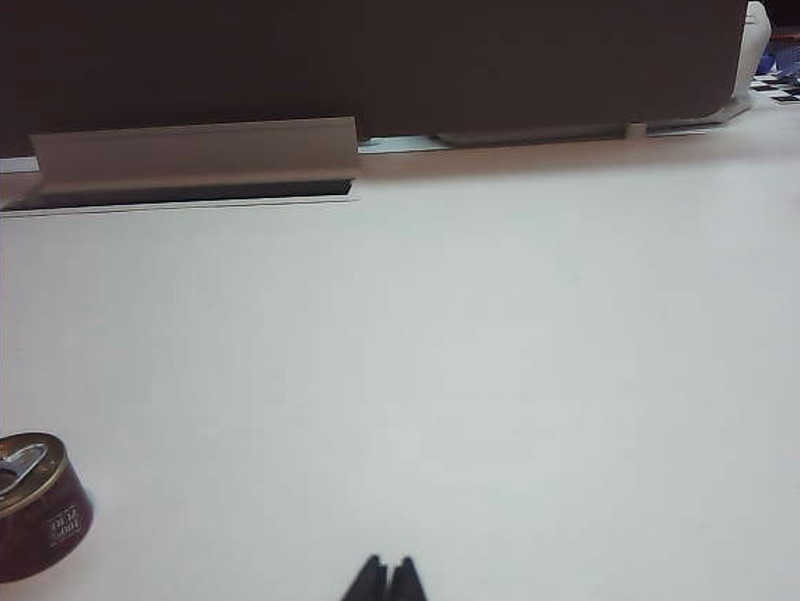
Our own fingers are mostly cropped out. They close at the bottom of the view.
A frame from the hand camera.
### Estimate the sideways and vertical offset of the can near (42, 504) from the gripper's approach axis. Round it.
The gripper should go 16 cm left and 12 cm down.

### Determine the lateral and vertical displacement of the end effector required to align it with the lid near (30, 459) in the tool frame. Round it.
To line the gripper up with the lid near (30, 459) in its own frame, it should move 18 cm left and 11 cm down.

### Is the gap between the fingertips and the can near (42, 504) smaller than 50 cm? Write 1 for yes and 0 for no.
1

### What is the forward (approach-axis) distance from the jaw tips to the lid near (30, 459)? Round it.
Looks like 15 cm.

